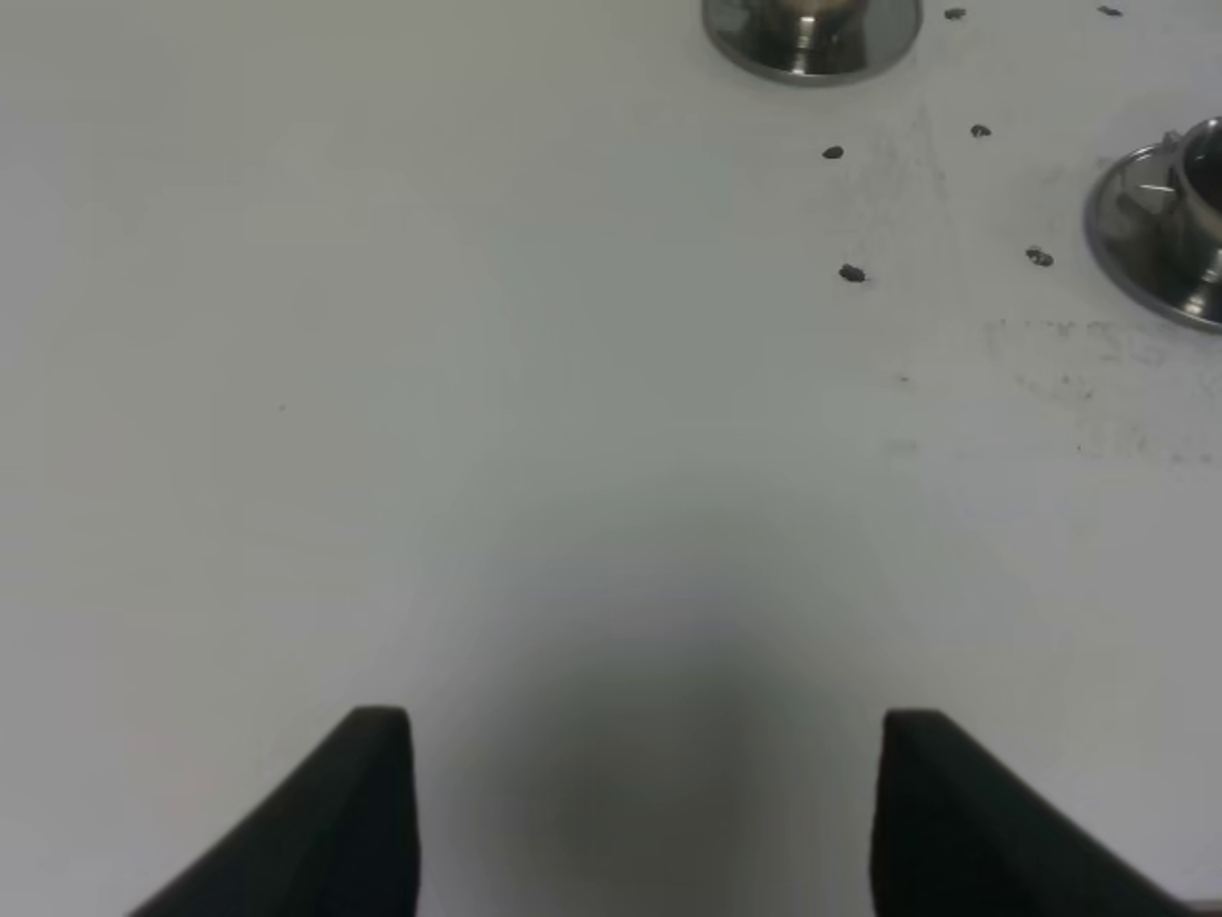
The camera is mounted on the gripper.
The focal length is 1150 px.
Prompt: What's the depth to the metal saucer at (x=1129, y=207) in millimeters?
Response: The distance between the lens and the metal saucer at (x=1129, y=207) is 425 mm.

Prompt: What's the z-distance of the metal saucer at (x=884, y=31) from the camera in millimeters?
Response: Along the camera's viewing axis, the metal saucer at (x=884, y=31) is 481 mm out.

